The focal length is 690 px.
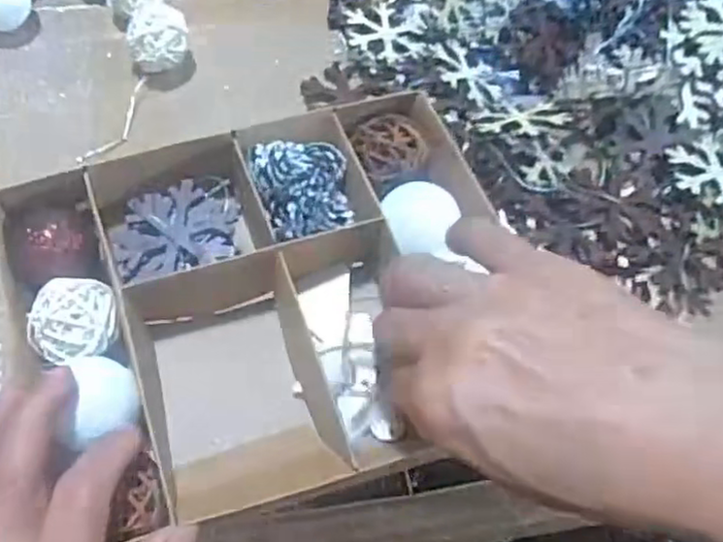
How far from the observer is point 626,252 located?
405 millimetres

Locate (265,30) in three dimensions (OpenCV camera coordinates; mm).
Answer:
(-72, -174, 505)

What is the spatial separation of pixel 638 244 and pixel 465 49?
0.530ft

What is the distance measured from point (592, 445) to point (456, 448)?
38 mm

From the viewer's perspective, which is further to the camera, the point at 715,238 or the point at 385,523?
the point at 715,238

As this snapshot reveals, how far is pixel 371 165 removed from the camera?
331 mm

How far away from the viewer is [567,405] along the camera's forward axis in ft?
0.669

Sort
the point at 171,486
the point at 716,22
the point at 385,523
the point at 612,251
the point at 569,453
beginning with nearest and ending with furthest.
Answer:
the point at 569,453, the point at 171,486, the point at 385,523, the point at 612,251, the point at 716,22

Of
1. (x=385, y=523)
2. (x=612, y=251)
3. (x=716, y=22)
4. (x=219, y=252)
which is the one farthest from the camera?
(x=716, y=22)

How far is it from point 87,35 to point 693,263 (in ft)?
1.237

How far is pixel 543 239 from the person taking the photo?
1.322ft

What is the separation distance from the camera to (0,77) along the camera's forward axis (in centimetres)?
39.8

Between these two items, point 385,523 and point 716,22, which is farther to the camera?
point 716,22

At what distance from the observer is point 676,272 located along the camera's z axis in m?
0.408

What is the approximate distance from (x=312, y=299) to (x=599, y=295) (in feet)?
0.442

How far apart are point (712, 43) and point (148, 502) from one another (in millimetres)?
408

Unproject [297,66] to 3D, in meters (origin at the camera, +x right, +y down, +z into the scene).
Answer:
(-0.050, -0.152, 0.522)

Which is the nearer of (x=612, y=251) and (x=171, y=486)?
(x=171, y=486)

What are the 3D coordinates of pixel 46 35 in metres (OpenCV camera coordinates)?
(-0.200, -0.150, 0.417)

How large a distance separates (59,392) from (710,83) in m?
0.406

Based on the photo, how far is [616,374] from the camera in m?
0.206

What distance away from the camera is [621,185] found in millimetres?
435

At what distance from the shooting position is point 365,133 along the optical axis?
0.336 meters
